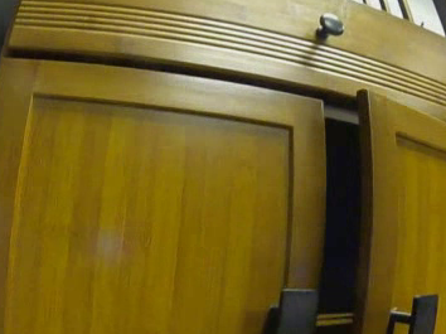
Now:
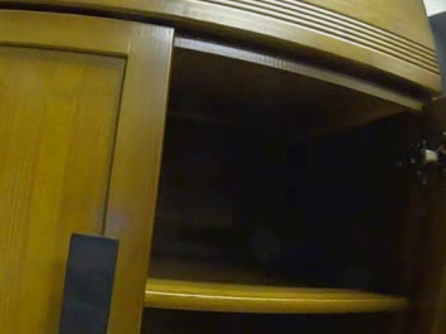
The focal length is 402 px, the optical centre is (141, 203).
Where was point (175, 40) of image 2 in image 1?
[325, 111]
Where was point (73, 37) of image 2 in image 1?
[248, 107]
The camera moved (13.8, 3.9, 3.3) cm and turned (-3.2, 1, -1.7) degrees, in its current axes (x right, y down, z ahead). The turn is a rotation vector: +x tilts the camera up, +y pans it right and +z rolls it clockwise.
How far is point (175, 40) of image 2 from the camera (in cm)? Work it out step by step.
Same point in image 1: (325, 111)
Lens distortion: too large to triangulate
Estimated depth: about 30.6 cm
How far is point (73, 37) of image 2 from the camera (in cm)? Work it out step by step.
Same point in image 1: (248, 107)
Lens distortion: too large to triangulate
Estimated depth: about 28.3 cm
